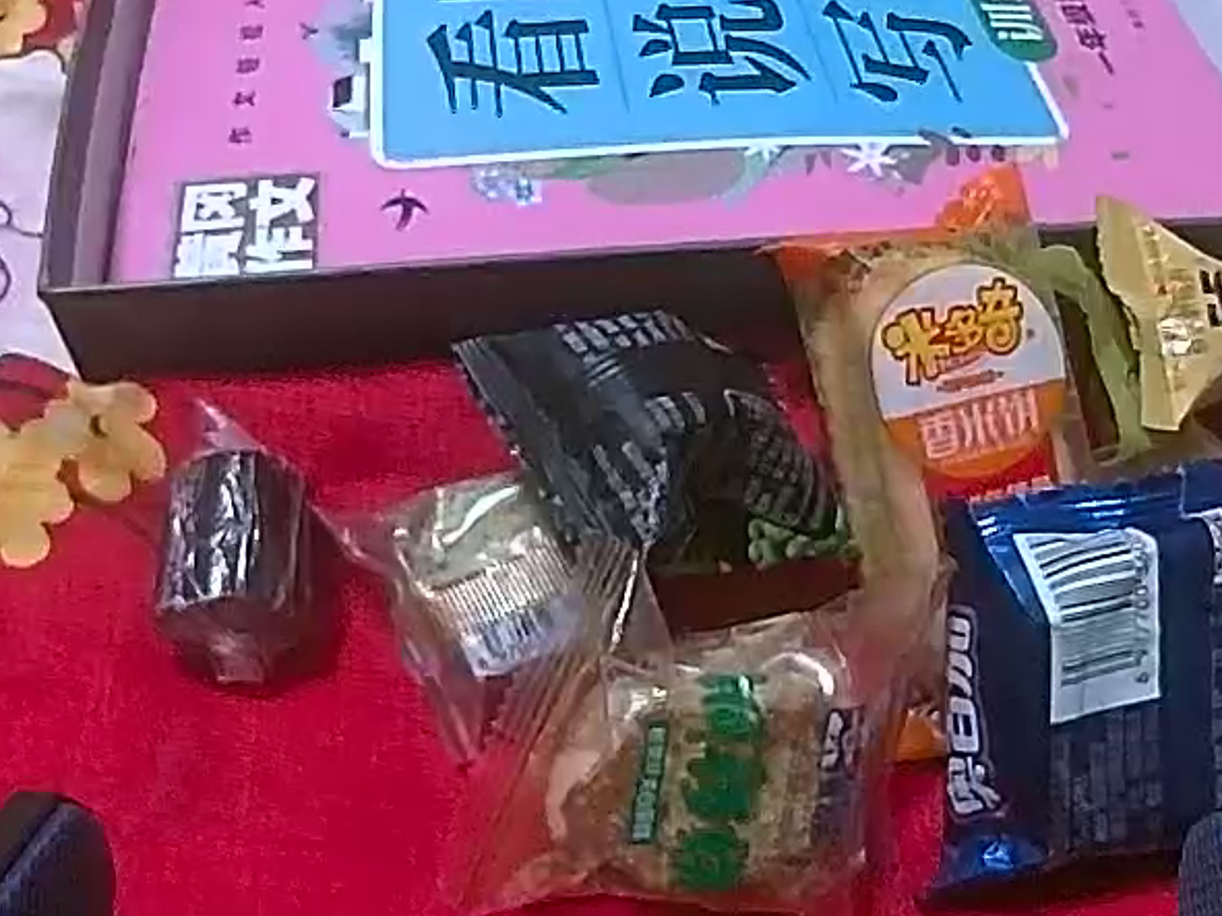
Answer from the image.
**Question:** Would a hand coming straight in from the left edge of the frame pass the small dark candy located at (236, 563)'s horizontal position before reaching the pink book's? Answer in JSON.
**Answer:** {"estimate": "yes"}

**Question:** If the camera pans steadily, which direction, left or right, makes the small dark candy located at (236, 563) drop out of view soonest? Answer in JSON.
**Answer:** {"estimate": "right"}

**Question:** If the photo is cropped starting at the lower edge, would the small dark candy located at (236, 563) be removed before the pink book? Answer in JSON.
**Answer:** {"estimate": "yes"}

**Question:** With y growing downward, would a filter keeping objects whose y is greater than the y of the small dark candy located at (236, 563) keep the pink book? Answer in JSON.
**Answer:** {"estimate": "no"}

